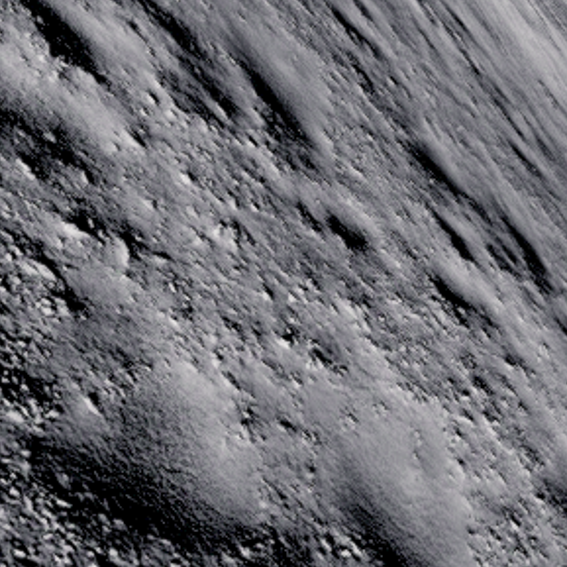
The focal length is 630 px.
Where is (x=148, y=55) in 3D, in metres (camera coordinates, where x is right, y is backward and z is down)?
(-0.90, -4.79, -1.53)

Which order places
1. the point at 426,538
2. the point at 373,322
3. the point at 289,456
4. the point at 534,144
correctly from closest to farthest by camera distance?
the point at 289,456, the point at 426,538, the point at 373,322, the point at 534,144

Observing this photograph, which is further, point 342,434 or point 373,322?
point 373,322

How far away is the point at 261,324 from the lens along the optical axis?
12.6 feet

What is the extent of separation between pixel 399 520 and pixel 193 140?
2858mm

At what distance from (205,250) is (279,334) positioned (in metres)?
0.67

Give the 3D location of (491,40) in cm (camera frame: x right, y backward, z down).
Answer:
(474, -1454, -534)

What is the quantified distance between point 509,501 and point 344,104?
4257 millimetres

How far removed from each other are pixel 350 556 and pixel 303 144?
357 centimetres

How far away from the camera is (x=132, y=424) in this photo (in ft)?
9.32

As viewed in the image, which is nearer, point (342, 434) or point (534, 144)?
point (342, 434)

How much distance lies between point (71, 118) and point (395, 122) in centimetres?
445

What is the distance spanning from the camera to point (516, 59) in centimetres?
1548

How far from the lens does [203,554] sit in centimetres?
265

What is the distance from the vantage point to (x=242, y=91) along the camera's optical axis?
543 cm

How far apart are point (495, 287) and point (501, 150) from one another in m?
4.09

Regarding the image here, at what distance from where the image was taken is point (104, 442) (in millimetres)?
2702

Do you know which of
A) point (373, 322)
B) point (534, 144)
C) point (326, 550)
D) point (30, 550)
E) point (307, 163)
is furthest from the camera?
point (534, 144)

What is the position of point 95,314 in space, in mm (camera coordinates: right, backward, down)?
(-869, -3094, 172)

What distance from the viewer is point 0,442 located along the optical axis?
8.00 feet

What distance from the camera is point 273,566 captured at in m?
2.83

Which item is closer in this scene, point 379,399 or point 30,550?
point 30,550

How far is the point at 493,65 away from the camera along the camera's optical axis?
43.1 feet
